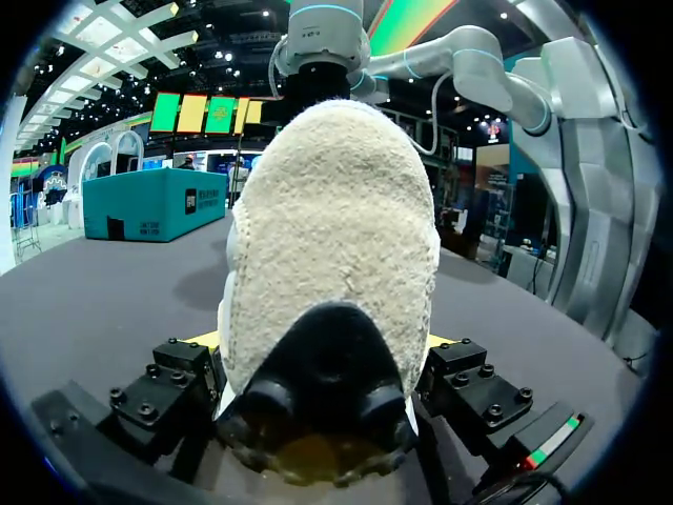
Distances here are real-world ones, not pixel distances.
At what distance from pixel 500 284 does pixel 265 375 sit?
1.241 ft

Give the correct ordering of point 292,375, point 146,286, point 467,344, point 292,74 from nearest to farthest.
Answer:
1. point 292,375
2. point 467,344
3. point 146,286
4. point 292,74

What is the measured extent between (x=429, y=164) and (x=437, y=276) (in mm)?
2554

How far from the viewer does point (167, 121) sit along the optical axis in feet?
12.920

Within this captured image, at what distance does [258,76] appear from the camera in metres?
4.080

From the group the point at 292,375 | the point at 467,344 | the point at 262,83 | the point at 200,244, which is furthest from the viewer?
the point at 262,83

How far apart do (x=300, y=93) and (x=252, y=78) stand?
5990 millimetres

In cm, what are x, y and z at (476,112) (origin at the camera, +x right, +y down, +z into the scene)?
(361.7, -344.1, 375.9)

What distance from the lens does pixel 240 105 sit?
4.290 metres

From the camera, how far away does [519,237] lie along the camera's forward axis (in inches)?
46.11

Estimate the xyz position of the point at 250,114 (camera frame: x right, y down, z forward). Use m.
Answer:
(-1.001, -1.748, 2.306)

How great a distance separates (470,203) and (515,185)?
51.71 inches

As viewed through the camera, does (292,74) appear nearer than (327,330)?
No

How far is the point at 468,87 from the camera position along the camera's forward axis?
29.4 cm

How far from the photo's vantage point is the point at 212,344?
77 mm

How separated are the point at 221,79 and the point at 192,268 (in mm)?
6304

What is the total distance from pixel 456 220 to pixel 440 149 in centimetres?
103.2

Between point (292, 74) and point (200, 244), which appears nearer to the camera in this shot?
point (292, 74)

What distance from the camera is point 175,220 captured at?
13.96 inches

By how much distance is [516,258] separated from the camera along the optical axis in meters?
0.843

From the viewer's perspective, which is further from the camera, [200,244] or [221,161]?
[221,161]

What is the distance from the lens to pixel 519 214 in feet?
4.014

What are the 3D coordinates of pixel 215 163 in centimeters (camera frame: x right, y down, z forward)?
(-267.3, -206.1, 441.0)
